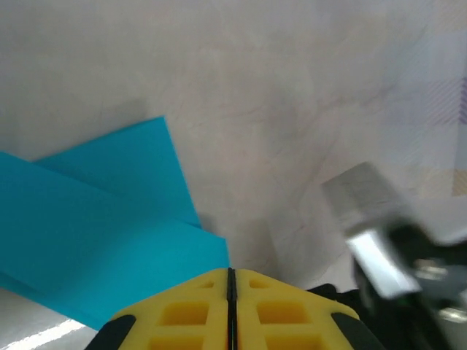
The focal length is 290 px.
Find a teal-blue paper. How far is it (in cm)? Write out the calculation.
Pixel: (93, 251)
Edges: (72, 317), (118, 197)
Size in pixels = √((118 − 72)² + (317 − 197)²) = 129 px
Actual size ≈ 4.4 cm
Distance = focal length × actual size / size in pixels = 290 × 4.4 / 129 = 9.9 cm
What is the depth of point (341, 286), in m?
0.24
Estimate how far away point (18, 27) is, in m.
0.08
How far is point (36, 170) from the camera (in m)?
0.09
